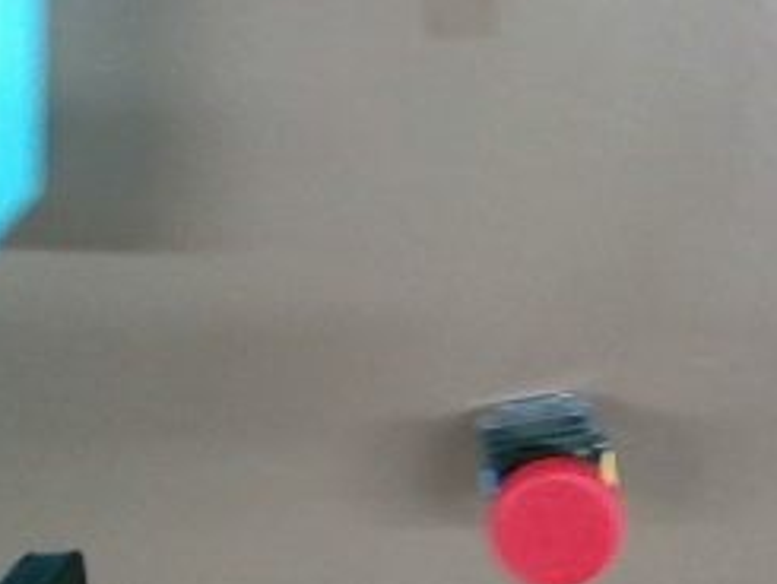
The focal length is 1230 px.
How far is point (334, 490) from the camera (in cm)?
41.7
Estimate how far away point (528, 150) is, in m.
0.414
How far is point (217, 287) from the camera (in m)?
0.408
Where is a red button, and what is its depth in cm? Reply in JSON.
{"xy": [559, 518], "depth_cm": 34.7}
